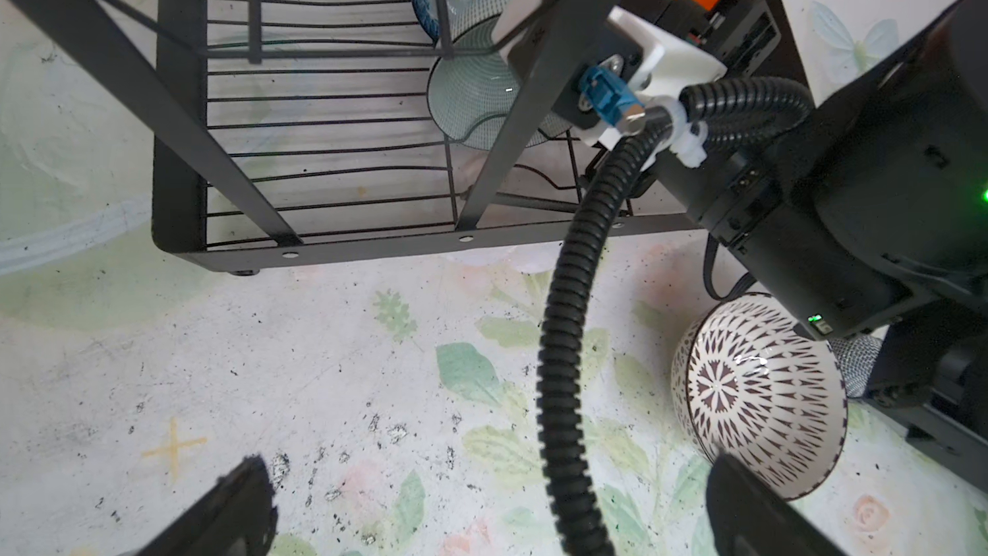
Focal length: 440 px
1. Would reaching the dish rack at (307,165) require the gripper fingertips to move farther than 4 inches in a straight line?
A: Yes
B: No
A
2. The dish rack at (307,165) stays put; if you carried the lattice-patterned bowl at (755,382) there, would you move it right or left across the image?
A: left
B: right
A
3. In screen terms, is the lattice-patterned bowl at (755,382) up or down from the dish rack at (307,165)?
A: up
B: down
B
